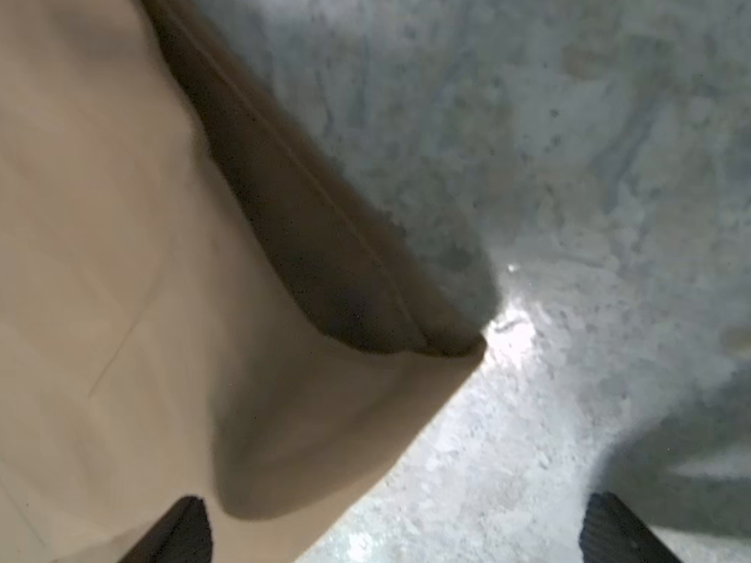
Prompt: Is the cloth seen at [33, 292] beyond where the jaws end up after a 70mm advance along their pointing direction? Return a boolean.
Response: False

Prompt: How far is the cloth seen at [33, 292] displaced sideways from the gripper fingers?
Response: Left by 9.2cm

